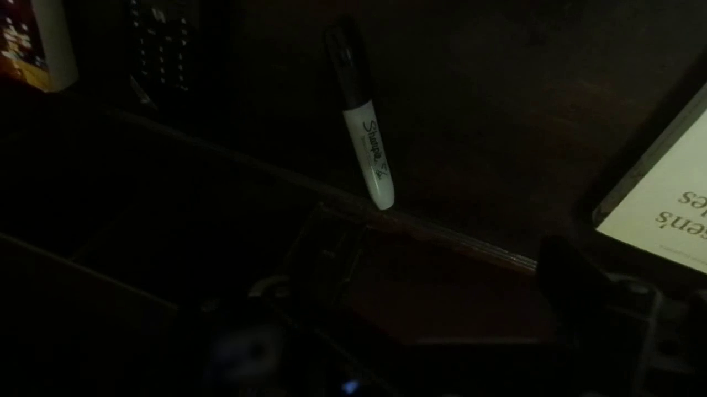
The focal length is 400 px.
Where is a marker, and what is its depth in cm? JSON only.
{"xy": [379, 178], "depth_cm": 28.6}
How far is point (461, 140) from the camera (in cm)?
27.3
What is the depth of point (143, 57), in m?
0.274
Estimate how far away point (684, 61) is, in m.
0.211
